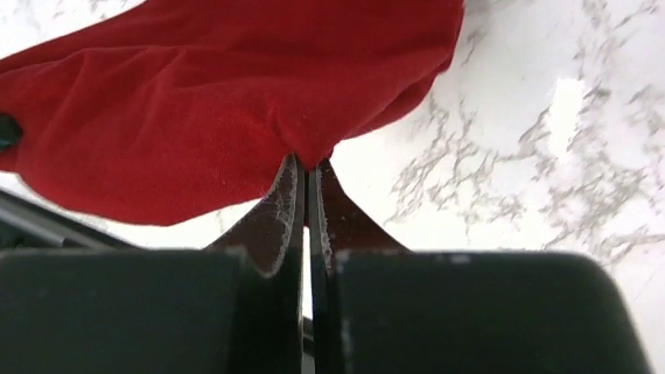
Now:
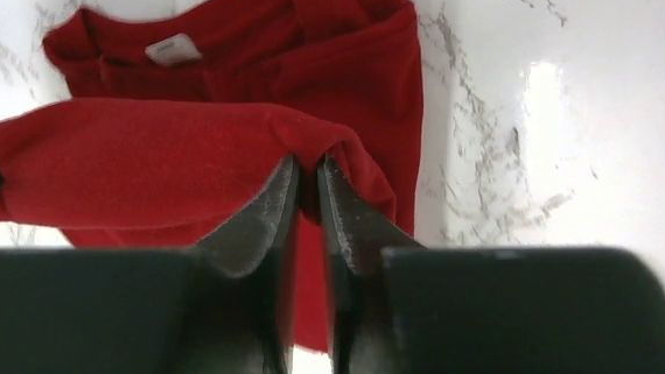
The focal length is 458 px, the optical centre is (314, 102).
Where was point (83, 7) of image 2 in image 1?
out of view
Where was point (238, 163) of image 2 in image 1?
moved
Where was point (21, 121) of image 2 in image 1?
moved
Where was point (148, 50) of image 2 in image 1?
out of view
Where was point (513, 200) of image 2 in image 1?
out of view
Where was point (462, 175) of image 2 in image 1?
out of view
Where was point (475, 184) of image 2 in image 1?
out of view
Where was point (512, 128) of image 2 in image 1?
out of view
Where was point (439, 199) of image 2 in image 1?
out of view
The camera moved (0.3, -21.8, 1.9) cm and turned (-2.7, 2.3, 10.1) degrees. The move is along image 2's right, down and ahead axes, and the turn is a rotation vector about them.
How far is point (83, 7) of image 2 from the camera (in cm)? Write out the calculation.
In image 1: out of view, so can't triangulate
Estimated depth ≈ 29.2 cm
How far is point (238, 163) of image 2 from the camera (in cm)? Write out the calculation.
In image 1: it moved, so can't triangulate
Estimated depth ≈ 17.0 cm
